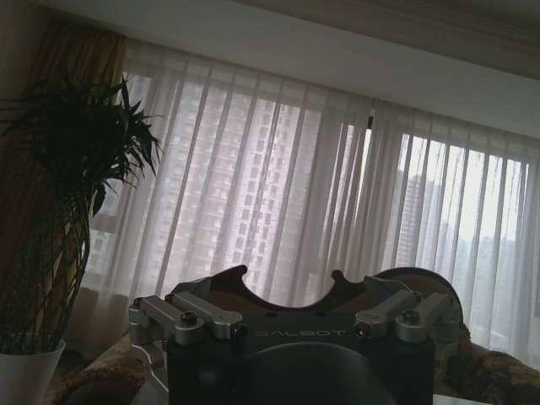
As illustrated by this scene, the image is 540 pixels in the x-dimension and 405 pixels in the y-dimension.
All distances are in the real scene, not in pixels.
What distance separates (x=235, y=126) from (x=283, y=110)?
387 mm

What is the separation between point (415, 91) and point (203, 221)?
1.73 meters

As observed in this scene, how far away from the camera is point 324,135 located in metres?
2.60

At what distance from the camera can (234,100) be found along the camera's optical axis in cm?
254.1

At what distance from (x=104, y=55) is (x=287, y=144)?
1.45m

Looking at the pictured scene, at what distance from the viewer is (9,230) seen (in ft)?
6.94

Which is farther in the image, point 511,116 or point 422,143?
point 422,143

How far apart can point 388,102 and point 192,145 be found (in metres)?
1.61

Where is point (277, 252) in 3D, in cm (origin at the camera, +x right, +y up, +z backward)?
(3.8, -33.9, -246.2)

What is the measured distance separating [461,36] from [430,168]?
112.3 cm

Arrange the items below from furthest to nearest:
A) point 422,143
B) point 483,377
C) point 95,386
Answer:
1. point 422,143
2. point 483,377
3. point 95,386

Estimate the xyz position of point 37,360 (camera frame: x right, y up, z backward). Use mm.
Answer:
(-1070, -703, -1507)

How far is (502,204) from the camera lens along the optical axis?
2.73 m

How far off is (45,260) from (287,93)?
6.392 feet

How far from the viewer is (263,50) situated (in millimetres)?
2145

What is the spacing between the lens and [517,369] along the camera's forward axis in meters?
1.46

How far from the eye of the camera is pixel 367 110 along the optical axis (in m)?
2.67

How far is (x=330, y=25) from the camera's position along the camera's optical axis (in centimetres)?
174.3

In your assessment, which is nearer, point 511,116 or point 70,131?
point 70,131

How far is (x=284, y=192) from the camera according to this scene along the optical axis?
2.52 metres

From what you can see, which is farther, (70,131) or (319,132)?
(319,132)

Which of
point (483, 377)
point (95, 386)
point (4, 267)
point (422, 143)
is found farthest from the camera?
point (422, 143)

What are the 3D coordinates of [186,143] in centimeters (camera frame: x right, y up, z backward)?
(-63.2, 47.3, -247.1)
